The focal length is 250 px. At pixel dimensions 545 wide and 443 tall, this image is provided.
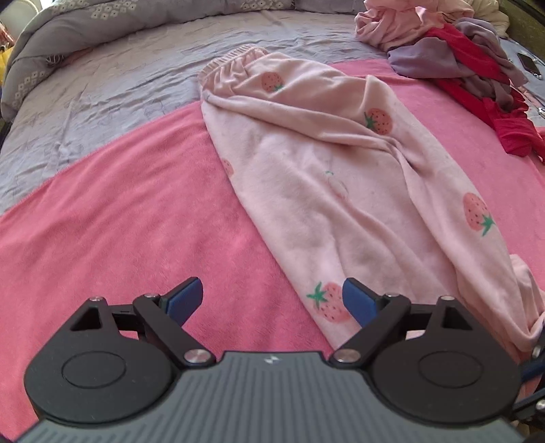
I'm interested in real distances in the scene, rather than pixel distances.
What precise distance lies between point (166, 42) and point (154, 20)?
175mm

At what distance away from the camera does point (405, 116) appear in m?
0.217

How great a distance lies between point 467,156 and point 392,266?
0.720 feet

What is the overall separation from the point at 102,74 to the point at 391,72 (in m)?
0.589

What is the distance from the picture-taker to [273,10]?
23.24 inches

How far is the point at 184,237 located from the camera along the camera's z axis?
7.27 inches

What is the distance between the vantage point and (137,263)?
0.170 metres

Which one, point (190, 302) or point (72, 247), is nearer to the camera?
point (190, 302)

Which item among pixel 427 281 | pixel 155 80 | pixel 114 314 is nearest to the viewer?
pixel 114 314

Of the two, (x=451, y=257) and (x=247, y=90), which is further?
(x=247, y=90)

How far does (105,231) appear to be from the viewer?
18.5 cm

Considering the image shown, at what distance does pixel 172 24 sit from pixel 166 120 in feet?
1.777

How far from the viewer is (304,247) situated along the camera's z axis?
0.176 meters

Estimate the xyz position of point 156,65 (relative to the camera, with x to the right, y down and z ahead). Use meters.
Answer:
(-0.221, -0.288, 0.377)

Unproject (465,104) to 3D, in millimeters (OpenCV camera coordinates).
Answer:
(368, -221, 348)

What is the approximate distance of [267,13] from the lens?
0.568 m

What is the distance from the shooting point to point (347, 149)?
9.11 inches

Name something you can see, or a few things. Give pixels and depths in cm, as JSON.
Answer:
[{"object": "bed", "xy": [112, 218], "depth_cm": 19.2}]
